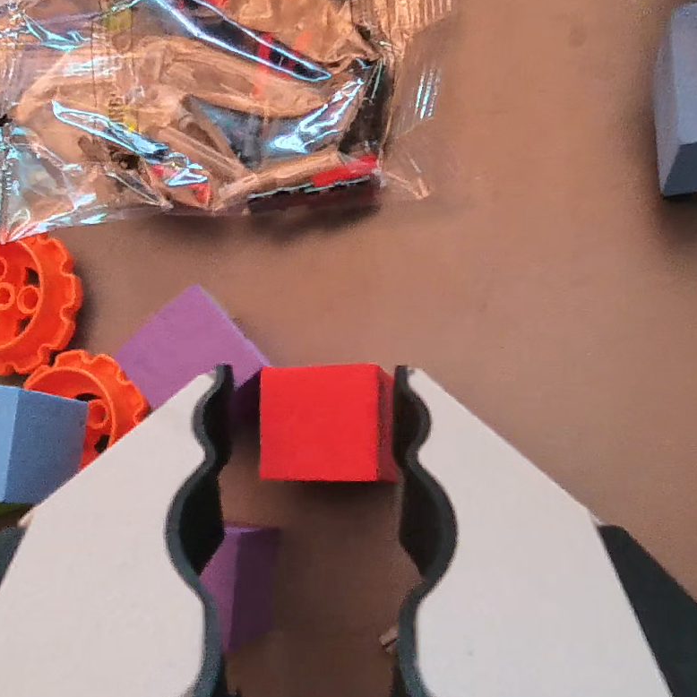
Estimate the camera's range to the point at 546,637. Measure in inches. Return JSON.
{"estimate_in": 2.9}

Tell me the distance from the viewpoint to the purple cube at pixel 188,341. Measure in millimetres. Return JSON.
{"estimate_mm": 160}

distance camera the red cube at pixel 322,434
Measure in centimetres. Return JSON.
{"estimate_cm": 14.7}

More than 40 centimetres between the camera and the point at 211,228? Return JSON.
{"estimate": false}

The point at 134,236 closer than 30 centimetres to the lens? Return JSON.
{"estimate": true}

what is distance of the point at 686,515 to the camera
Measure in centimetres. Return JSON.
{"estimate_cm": 15.1}

